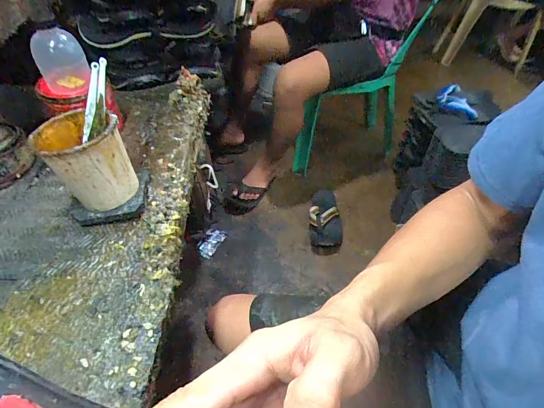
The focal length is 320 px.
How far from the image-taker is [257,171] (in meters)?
1.35

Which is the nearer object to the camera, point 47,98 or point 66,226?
point 66,226

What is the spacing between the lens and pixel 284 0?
3.691ft

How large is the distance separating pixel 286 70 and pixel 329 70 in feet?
0.51

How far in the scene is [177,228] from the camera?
1.404 feet

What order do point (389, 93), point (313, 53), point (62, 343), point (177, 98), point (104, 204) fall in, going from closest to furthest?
point (62, 343) < point (104, 204) < point (177, 98) < point (313, 53) < point (389, 93)

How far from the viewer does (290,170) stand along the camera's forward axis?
4.860 ft

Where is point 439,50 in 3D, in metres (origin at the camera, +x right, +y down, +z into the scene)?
(1.173, -1.076, 2.276)

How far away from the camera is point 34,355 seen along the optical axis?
32.3cm

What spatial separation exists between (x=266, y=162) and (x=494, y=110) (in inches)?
34.55

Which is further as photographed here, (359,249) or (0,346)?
(359,249)

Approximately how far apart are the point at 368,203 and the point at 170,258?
1.04 meters

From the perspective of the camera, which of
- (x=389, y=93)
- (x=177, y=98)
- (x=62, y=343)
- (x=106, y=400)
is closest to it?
(x=106, y=400)

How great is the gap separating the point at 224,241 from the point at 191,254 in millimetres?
123

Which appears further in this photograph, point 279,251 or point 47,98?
point 279,251

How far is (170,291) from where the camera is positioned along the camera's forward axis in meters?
0.36

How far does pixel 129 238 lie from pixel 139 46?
0.45 meters

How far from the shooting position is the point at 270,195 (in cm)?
130.5

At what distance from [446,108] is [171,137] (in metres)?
1.00

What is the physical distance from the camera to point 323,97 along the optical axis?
3.874 feet

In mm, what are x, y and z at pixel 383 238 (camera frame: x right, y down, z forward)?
(410, 126, 1196)

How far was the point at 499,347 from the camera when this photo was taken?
0.26 m

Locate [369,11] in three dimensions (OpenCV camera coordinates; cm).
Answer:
(30.5, -59.9, 101.1)
